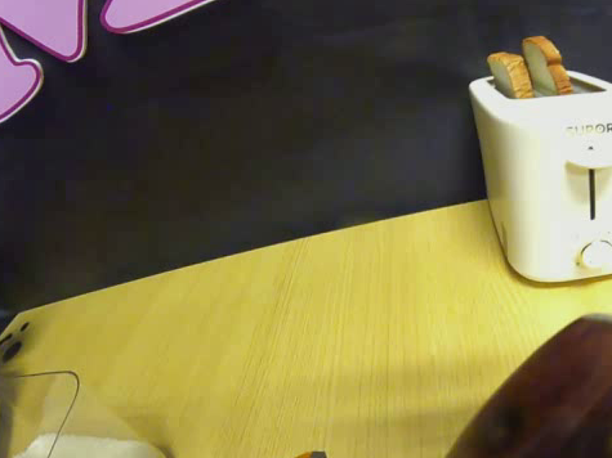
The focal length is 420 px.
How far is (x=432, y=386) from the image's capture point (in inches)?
10.12

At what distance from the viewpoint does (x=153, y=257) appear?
22.43 inches

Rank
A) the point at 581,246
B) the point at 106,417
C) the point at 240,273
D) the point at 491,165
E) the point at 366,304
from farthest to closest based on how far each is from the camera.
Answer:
the point at 240,273 → the point at 366,304 → the point at 491,165 → the point at 581,246 → the point at 106,417

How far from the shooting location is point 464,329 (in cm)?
29.5

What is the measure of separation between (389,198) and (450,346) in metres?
0.245

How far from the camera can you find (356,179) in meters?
0.470

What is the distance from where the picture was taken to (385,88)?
392 millimetres

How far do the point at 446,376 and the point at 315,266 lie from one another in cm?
23.3

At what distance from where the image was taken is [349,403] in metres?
0.271

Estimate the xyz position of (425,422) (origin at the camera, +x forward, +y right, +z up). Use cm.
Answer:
(23.1, 7.4, -14.1)

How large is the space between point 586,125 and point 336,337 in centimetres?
27.4

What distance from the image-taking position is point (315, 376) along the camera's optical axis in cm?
31.1

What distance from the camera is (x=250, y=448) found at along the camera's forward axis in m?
0.262

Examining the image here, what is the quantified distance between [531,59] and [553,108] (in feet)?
0.409

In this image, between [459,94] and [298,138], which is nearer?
[459,94]

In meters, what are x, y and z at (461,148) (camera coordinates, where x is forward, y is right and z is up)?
(0.433, 0.169, 0.107)

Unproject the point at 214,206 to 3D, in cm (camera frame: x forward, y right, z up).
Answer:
(50.5, -11.3, 3.3)

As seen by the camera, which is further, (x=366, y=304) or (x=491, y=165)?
(x=366, y=304)

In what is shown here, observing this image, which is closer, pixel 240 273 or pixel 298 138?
pixel 298 138

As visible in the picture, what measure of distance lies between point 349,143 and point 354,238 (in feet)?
0.430

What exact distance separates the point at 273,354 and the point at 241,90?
11.46 inches

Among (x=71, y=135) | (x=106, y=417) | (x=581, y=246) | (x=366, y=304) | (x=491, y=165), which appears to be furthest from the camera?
(x=71, y=135)

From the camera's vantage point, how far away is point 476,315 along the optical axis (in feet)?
0.996
